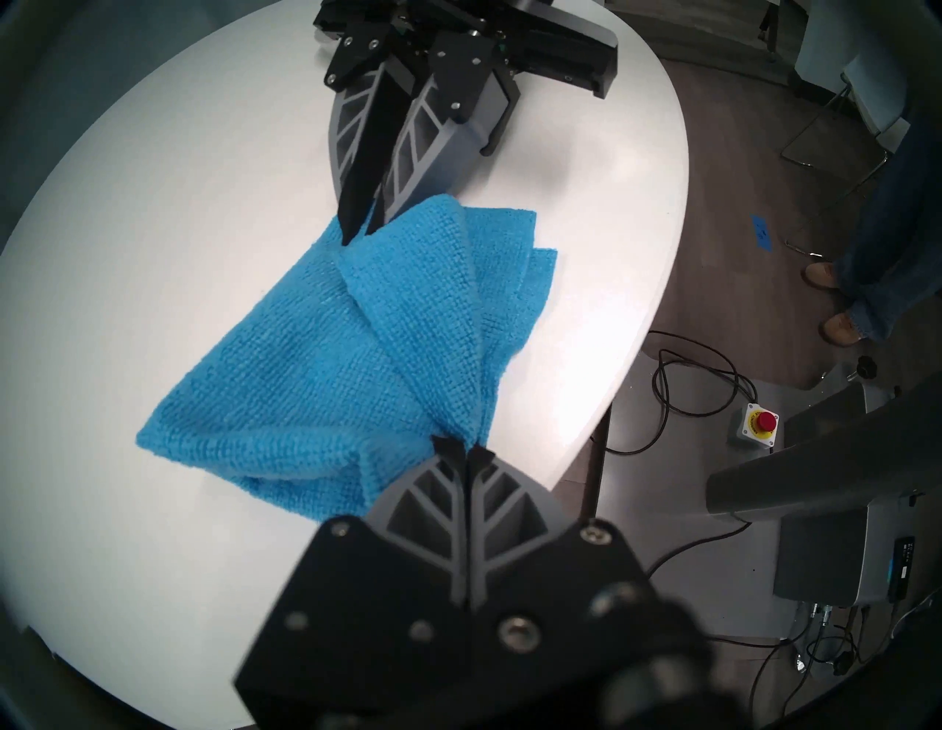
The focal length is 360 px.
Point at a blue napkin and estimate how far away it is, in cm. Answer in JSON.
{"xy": [381, 346], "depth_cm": 13.4}
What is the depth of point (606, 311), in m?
0.136
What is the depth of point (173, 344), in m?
0.162
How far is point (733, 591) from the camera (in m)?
0.591
